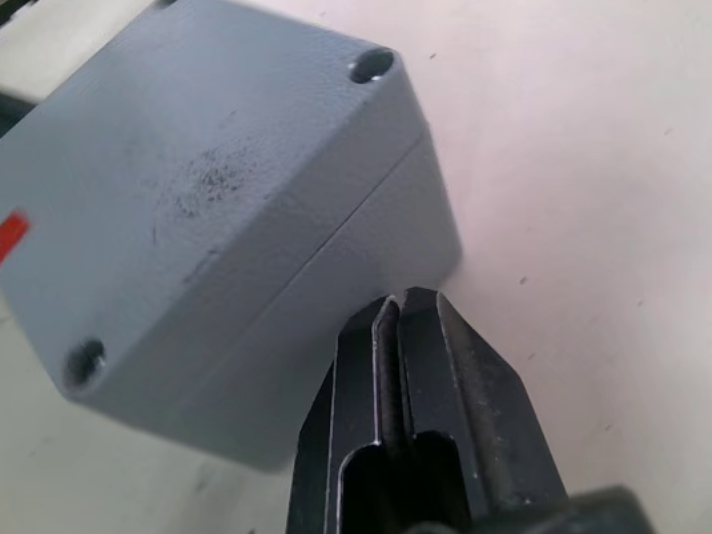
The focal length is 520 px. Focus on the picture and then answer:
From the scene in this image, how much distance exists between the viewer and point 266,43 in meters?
0.093

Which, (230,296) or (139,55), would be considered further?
(139,55)

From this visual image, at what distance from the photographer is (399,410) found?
7.0cm

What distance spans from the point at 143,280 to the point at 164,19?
67mm

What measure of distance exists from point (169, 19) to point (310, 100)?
0.052 metres

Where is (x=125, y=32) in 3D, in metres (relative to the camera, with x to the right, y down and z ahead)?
(-0.051, -0.052, 0.117)

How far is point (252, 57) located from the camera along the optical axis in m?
0.093

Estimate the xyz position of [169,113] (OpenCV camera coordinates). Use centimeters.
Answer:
(-3.3, -2.7, 9.4)

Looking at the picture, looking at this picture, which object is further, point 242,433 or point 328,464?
point 242,433

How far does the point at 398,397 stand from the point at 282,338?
26 mm

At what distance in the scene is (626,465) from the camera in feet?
0.297

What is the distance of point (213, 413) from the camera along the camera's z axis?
0.087 m

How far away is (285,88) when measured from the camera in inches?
3.36

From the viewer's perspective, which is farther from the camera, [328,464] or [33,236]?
[33,236]

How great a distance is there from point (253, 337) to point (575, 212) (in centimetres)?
8.0

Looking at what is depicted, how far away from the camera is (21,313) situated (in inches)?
3.21

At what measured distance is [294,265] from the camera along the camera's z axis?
8.4 centimetres

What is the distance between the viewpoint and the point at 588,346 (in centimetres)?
10.3

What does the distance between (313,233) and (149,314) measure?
2.7 centimetres

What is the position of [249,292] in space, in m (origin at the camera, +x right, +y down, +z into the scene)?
(-0.016, 0.004, 0.080)
